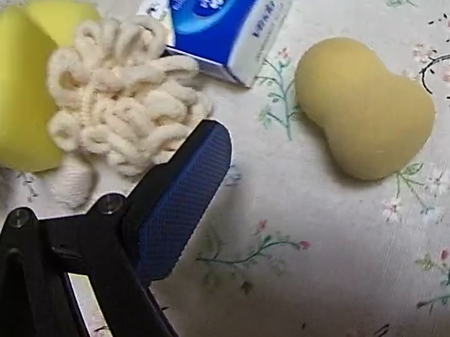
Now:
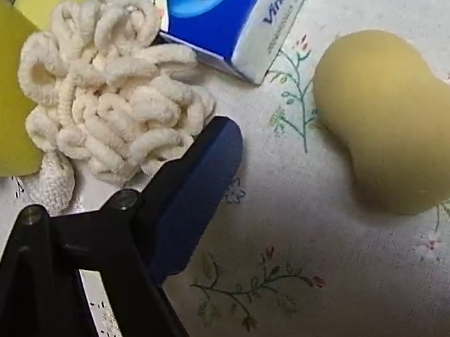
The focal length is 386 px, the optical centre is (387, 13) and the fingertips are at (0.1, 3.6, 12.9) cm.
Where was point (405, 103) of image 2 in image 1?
[368, 96]
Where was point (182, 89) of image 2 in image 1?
[187, 91]
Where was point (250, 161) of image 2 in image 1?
[243, 150]
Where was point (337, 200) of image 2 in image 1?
[316, 176]
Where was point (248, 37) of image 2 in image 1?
[240, 48]
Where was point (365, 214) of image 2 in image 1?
[339, 186]
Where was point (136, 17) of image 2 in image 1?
[146, 35]
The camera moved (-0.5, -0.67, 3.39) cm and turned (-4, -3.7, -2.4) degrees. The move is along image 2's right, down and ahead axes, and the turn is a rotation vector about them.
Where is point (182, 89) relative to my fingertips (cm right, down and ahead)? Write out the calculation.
Same point in image 1: (187, 91)
Lens distortion: large, but it has little effect on this depth
Corrected for the turn = (187, 91) rotated by (4, 3.7, 2.4) degrees = (217, 54)
Disparity in x = 217 - 182 = 35 px
Pixels from centre = 217 - 387 = -170 px
Depth = (focal length * move right - pixels from centre * move ahead) / disparity = (386 * (-0.5) - (-170) * 3.39) / 35 = (-193 - (-576.3)) / 35 = 383.3 / 35 = 11.0 cm
Right of the camera ≈ -6.7 cm
Down from the camera ≈ 2.4 cm
From the fingertips = (right, down, depth) - fingertips = (-6.7, 2.4, 11.0) - (0.1, 3.6, 12.9) = (-6.8, -1.2, -1.9) cm
Between the fingers? no
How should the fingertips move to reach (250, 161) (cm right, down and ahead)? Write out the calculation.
Same point in image 1: (243, 150)
Lens distortion: large, but it has little effect on this depth
Corrected for the turn = (243, 150) rotated by (4, 3.7, 2.4) degrees = (269, 112)
Disparity in y = 112 - 161 = -49 px
Pixels from centre = 112 - 13 = 99 px
Depth = (focal length * move down - pixels from centre * move ahead) / disparity = (386 * (-0.67) - 99 * 3.39) / (-49) = (-258.62 - 335.61) / (-49) = -594.23 / (-49) = 12.1 cm
Right of the camera ≈ -4.8 cm
Down from the camera ≈ 5.1 cm
From the fingertips = (right, down, depth) - fingertips = (-4.8, 5.1, 12.1) - (0.1, 3.6, 12.9) = (-4.9, 1.5, -0.8) cm
Between the fingers? maybe
